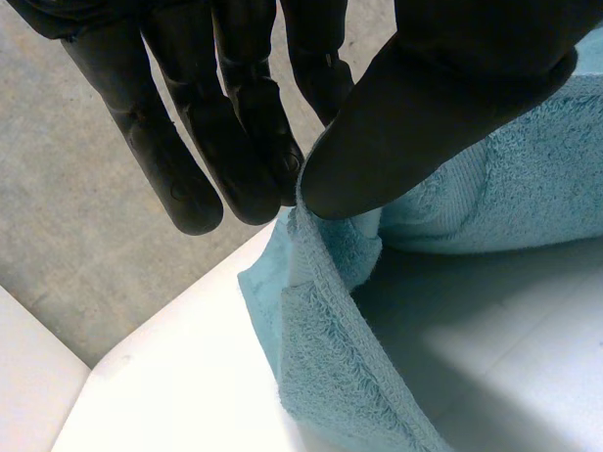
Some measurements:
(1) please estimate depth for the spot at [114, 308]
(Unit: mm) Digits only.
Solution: 639
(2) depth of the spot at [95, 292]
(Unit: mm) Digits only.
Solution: 627
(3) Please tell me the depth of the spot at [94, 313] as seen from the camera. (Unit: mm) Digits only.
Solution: 632
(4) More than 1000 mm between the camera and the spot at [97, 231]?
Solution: No
